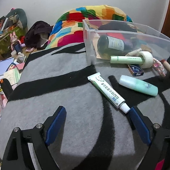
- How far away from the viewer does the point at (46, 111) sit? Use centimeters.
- About 12.5 centimeters.
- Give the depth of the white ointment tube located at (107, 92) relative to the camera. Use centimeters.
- About 12.8 centimeters.
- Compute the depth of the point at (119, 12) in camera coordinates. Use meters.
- About 0.671 meters.
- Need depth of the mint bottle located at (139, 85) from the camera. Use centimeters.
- About 12.7 centimeters.
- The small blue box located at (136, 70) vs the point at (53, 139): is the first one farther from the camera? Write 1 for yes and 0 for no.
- 1
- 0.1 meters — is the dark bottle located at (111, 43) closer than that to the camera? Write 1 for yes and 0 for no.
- 0
